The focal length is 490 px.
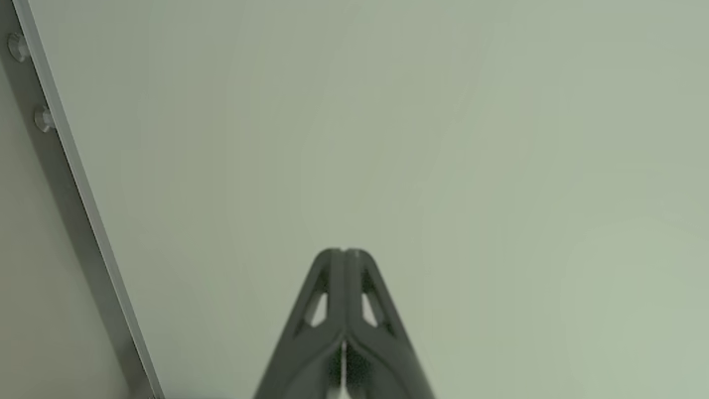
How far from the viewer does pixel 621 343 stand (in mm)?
727

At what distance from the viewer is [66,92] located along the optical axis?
58.3 cm

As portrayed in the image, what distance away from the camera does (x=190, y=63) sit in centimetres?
56.1

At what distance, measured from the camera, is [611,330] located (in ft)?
2.346

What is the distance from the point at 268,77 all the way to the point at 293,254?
0.812 ft

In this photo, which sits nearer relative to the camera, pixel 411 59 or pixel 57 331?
pixel 411 59

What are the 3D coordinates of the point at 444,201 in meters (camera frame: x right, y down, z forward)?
(0.114, 0.004, 0.630)

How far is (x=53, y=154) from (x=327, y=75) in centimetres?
41.9

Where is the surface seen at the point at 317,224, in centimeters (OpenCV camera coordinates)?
(-5.0, 3.4, 65.8)

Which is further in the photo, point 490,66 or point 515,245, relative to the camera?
point 515,245

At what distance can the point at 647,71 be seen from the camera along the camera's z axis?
53.2 centimetres

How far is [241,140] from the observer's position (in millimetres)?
605

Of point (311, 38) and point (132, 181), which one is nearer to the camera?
point (311, 38)

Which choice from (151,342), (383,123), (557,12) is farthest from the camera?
(151,342)

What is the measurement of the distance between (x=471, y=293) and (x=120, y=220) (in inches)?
19.99

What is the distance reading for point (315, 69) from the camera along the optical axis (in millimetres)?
561

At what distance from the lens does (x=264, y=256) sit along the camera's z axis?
2.256 ft

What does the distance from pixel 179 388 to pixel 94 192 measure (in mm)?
394

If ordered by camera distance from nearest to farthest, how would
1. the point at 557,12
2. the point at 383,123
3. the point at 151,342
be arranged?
1. the point at 557,12
2. the point at 383,123
3. the point at 151,342

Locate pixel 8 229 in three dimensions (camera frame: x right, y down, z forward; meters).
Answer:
(-0.435, 0.037, 0.582)

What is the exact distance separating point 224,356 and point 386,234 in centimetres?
35.8

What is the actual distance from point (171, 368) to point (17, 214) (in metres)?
0.362

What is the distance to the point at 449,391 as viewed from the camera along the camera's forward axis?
800 millimetres
